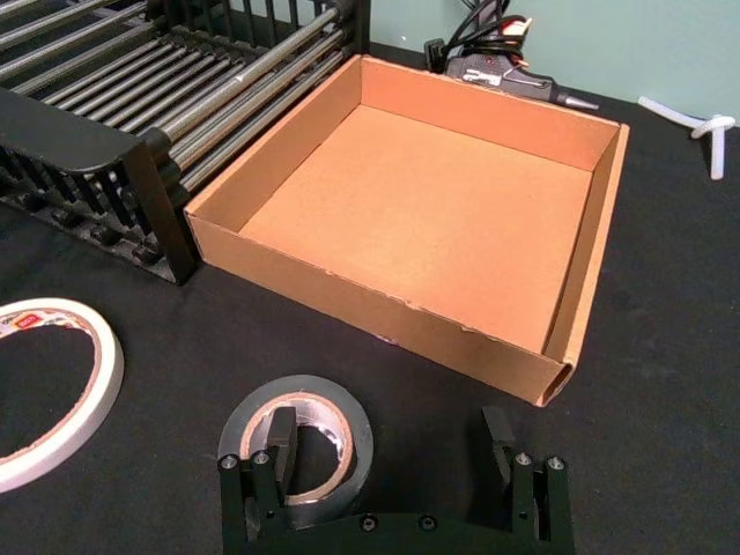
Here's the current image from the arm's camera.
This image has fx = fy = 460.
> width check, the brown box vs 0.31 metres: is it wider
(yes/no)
no
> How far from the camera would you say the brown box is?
0.216 metres
